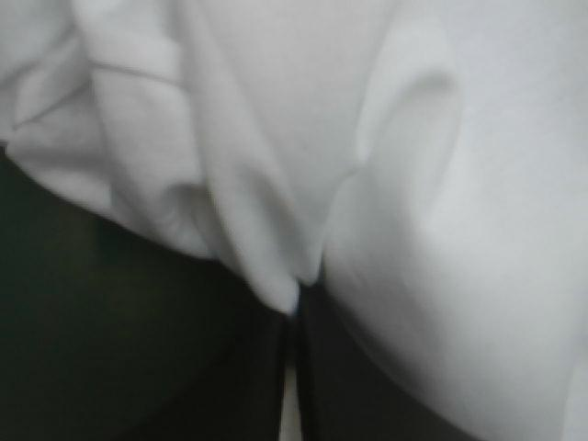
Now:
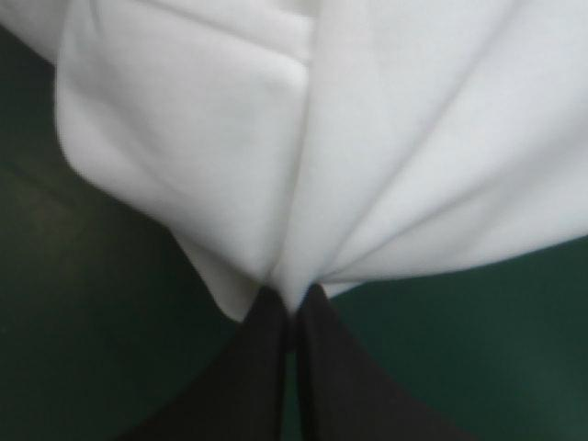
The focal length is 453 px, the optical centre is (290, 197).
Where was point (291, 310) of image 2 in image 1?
on the gripper
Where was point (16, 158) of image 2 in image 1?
out of view
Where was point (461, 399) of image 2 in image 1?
out of view
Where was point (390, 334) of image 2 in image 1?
out of view
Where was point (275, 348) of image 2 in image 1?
on the gripper
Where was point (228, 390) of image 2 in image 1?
on the gripper
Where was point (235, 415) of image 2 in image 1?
on the gripper
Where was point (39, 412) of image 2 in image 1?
out of view
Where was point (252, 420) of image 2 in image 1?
on the gripper
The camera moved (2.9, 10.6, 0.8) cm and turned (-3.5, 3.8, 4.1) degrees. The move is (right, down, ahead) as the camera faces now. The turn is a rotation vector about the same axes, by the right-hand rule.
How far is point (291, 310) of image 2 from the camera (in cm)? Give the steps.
Same point in image 1: it moves with the camera, so can't triangulate
Depth by eye ≈ 10.8 cm
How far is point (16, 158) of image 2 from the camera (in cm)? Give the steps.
Same point in image 1: out of view, so can't triangulate
Depth by eye ≈ 13.2 cm
